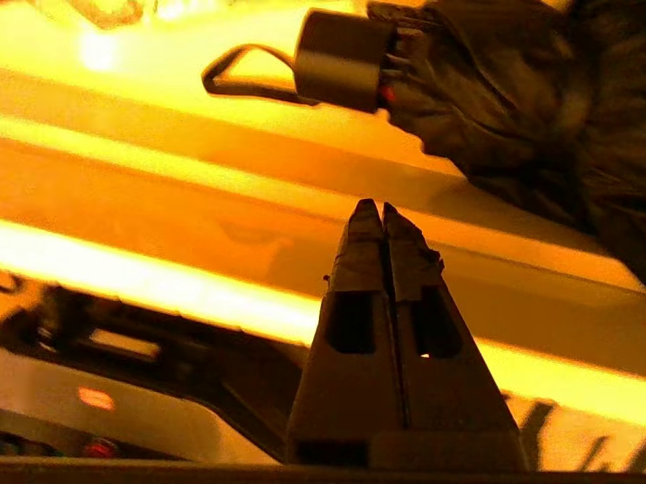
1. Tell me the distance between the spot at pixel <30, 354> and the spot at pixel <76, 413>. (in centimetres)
Roughly 7.5 cm.
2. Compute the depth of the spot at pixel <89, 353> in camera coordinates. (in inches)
It's about 17.6 in away.
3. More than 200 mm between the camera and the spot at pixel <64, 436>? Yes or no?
yes
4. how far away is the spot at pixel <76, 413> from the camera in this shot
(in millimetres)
Roughly 445 mm from the viewpoint.
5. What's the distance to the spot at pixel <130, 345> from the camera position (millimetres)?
Around 454 mm.
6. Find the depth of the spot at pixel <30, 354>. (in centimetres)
Roughly 43.8 cm.
